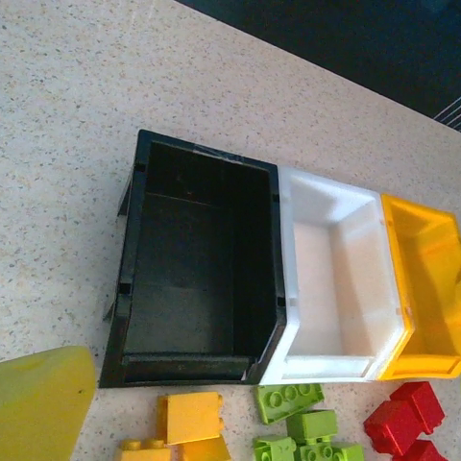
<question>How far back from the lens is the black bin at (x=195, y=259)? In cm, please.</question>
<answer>About 34.4 centimetres.</answer>
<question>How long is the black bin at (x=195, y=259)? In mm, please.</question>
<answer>About 183 millimetres.</answer>
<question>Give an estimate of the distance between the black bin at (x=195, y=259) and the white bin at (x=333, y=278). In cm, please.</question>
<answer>About 15.3 centimetres.</answer>
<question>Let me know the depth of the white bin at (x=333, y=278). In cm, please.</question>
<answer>About 40.7 centimetres.</answer>
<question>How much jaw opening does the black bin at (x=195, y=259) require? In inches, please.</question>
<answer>About 4.6 inches.</answer>
